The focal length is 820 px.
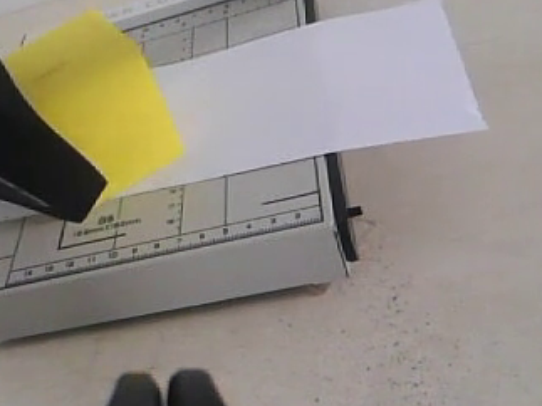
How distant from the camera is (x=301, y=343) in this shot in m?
0.336

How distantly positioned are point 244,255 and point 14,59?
146 mm

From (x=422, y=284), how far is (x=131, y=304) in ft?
0.400

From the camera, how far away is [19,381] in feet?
1.184

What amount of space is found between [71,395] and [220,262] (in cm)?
8.7

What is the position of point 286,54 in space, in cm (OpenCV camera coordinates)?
(0.7, -7.4, 41.8)

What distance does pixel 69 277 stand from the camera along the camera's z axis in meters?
0.346

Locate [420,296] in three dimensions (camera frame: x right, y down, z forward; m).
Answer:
(0.058, 0.037, 0.338)

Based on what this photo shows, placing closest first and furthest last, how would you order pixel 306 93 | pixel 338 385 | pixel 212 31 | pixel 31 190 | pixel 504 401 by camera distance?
1. pixel 504 401
2. pixel 338 385
3. pixel 31 190
4. pixel 306 93
5. pixel 212 31

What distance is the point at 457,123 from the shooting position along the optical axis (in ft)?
1.163

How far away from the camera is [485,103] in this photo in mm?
415

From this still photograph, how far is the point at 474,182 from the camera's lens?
0.377m

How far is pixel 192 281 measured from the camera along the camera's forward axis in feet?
1.138

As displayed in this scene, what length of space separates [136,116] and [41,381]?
12.6cm

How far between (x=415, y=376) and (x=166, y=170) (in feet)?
0.471

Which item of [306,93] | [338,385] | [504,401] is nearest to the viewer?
[504,401]

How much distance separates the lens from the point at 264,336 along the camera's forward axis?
0.343 metres

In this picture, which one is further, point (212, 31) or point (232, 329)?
point (212, 31)

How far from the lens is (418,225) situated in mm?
367

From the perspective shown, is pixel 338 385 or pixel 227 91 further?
pixel 227 91

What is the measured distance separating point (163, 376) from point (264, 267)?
6.2 centimetres

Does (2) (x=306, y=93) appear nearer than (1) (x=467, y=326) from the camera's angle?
No

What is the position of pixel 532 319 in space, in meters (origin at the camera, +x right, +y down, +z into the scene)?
(0.094, 0.042, 0.317)
